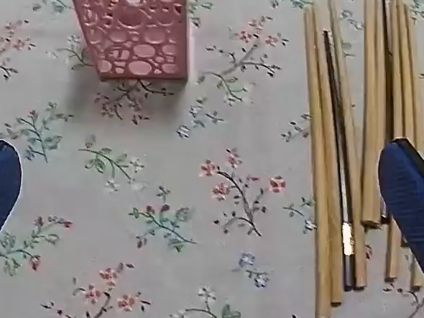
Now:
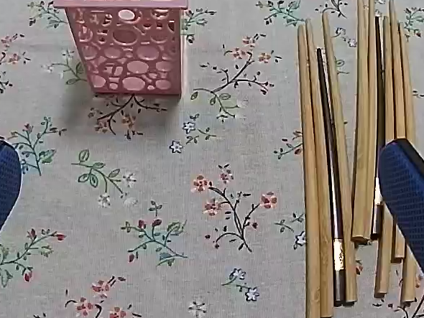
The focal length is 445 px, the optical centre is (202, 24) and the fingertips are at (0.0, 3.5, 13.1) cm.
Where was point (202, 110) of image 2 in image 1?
[209, 93]
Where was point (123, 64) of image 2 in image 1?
[129, 48]
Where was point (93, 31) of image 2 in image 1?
[98, 15]
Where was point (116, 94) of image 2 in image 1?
[123, 78]
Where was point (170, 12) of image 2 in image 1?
out of view
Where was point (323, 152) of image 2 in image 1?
[331, 135]
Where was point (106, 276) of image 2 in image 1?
[114, 263]
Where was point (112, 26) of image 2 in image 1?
[118, 9]
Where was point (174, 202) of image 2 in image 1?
[182, 187]
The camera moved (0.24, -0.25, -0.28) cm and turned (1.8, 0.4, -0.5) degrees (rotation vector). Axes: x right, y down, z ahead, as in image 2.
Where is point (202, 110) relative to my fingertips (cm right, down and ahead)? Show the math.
In image 1: (209, 93)
Lens distortion: small
Corrected for the turn = (209, 93) rotated by (-1.8, -0.4, 0.5) degrees = (205, 107)
Disparity in x = 205 - 202 = 3 px, too small to triangulate
Estimated depth ~ 31.3 cm
Right of the camera = (x - centre x) * depth / focal length = (202 - 202) * 31.3 / 445 = 0.0 cm
Down from the camera = (y - centre y) * depth / focal length = (110 - 24) * 31.3 / 445 = 6.0 cm
From the fingertips = (right, down, depth) - fingertips = (0.0, 6.0, 31.3) - (0.0, 3.5, 13.1) = (0.0, 2.5, 18.2) cm
Between the fingers? no
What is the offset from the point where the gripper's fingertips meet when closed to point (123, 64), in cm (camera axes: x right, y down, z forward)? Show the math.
In image 1: (129, 48)
Lens distortion: small
Corrected for the turn = (129, 48) rotated by (-1.8, -0.4, 0.5) degrees = (125, 61)
Disparity in y = 61 - 64 = -3 px, too small to triangulate
Estimated depth ~ 29.2 cm
Right of the camera = (x - centre x) * depth / focal length = (123 - 202) * 29.2 / 445 = -5.2 cm
Down from the camera = (y - centre y) * depth / focal length = (64 - 24) * 29.2 / 445 = 2.6 cm
From the fingertips = (right, down, depth) - fingertips = (-5.2, 2.6, 29.2) - (0.0, 3.5, 13.1) = (-5.2, -0.9, 16.1) cm
Between the fingers? no
